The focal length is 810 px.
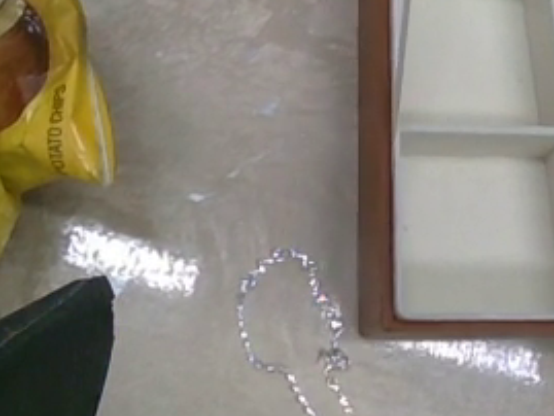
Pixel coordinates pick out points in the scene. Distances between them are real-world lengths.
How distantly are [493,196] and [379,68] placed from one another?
3.34 inches

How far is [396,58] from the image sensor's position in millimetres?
302

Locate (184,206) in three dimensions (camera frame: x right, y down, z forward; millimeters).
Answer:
(-39, -1, 355)

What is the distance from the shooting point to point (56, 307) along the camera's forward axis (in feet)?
0.431

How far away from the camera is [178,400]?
1.114 feet

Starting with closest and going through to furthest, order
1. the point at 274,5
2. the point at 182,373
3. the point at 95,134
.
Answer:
the point at 95,134 < the point at 182,373 < the point at 274,5

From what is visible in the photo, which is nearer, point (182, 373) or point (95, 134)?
point (95, 134)

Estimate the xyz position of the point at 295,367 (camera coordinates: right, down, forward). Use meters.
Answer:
(0.009, 0.067, 0.344)

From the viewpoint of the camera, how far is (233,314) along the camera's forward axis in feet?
1.139

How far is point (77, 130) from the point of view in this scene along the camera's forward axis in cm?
28.2

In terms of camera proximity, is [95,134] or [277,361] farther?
[277,361]

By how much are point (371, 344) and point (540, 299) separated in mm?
79

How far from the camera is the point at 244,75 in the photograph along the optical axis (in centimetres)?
36.8

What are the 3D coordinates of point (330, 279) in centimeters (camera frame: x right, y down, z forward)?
(2.4, 3.1, 35.2)

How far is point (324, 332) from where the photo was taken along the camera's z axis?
0.348 m

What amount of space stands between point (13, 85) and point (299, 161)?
126 mm

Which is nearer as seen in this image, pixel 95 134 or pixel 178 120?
pixel 95 134

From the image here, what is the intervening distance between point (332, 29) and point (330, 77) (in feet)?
0.078

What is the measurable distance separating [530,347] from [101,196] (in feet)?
0.649

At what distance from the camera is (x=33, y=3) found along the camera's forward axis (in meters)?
0.281

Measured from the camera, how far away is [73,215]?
1.155 feet

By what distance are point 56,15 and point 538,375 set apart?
0.246m

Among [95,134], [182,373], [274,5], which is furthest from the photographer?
[274,5]
